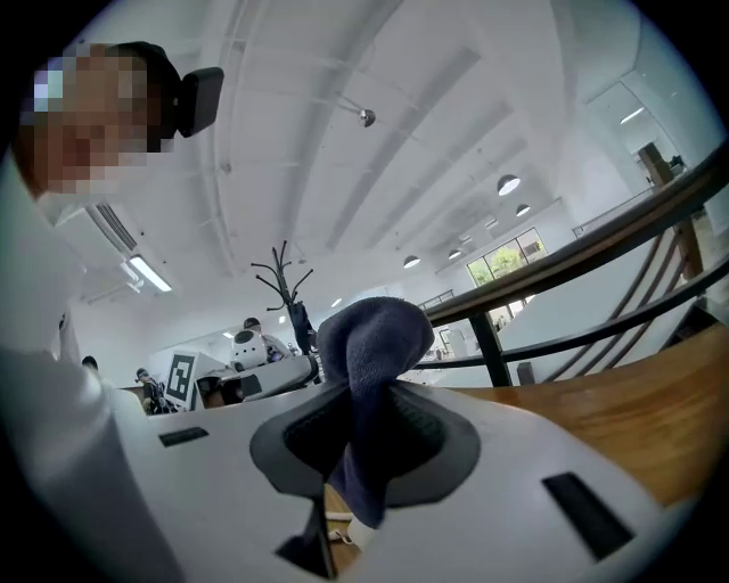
Could you estimate how far the spot at (488, 339) is from the camera, in metres? 0.48
What's the camera's distance to the dark blue cloth @ (376, 331), in metres? 0.10
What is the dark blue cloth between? The dark blue cloth is between the two dark jaws of the gripper.
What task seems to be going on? A gripper seems to be picking up or moving a piece of fabric.
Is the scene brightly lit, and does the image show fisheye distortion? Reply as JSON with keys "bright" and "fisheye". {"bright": true, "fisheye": true}
What is the depth value of the spot at (280, 167), in metres? 2.49
Work out how far the spot at (390, 327) is from the camera's viewpoint. (in metres) 0.10
